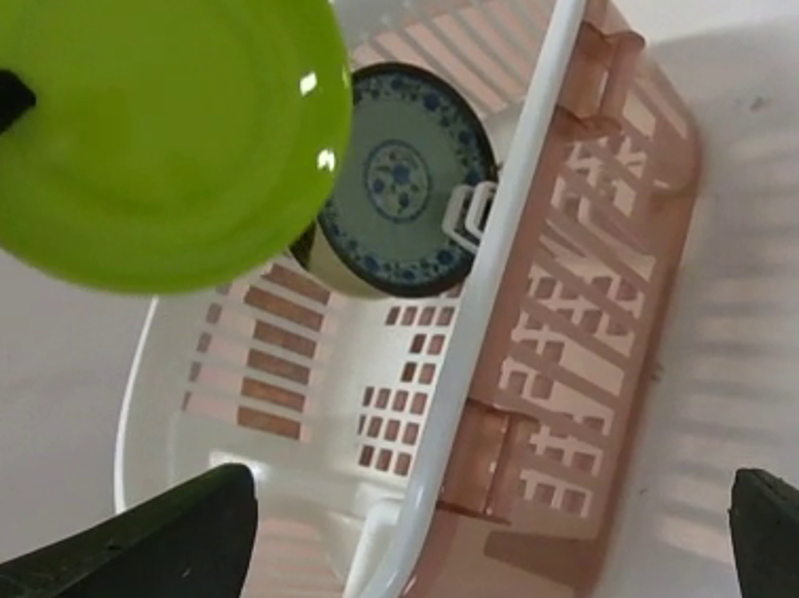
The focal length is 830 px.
1. How far forward until the jaws are level with the dish rack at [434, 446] (inches)? A rough figure will do. Answer in JSON.
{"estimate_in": 4}
2. left or right of the jaws: the blue-green patterned plate at [421, 142]
Answer in JSON.
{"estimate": "left"}
3. The blue-green patterned plate at [421, 142]: how far in front of the fingers, along the direction the hand points (inches)? A rough figure will do. Answer in JSON.
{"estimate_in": 14}
4. The dish rack: left or right of the hand? Answer in JSON.
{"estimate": "left"}
5. How far forward is the lime green plate at [168, 26], measured from the fingertips along where the gripper points (inches)? A rough figure will do. Answer in JSON.
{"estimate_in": 8}
6. What left-right shift would put the TCP in line with the lime green plate at [168, 26] (inches)? A rough figure will do. Answer in JSON. Positive means right.
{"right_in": -5}
